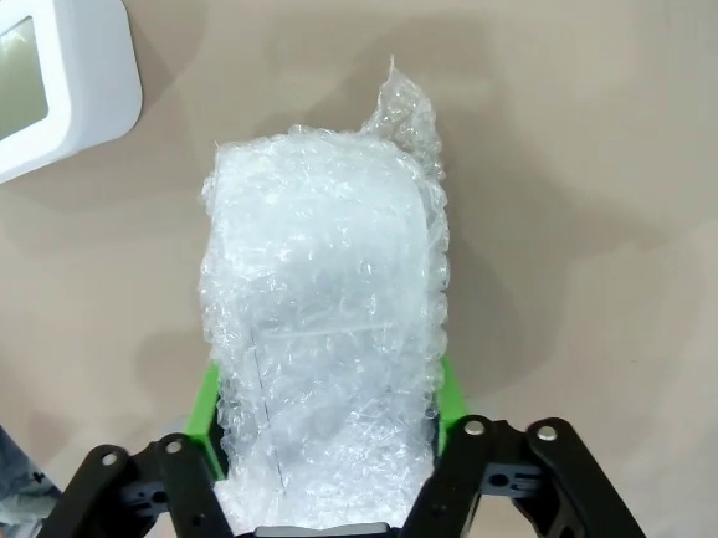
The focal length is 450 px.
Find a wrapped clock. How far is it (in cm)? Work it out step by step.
Pixel: (322, 303)
Edge pixels: (202, 302), (445, 295)
Size in pixels = sqrt((445 - 202)^2 + (302 - 295)^2) = 243 px
True size ≈ 5.9 cm
Distance from the camera = focal length * true size / size in pixels = 450 * 5.9 / 243 = 10.9 cm
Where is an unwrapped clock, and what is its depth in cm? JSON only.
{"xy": [16, 86], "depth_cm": 13.5}
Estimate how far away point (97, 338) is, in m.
0.232
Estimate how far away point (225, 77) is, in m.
0.168
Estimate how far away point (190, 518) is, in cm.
7.6
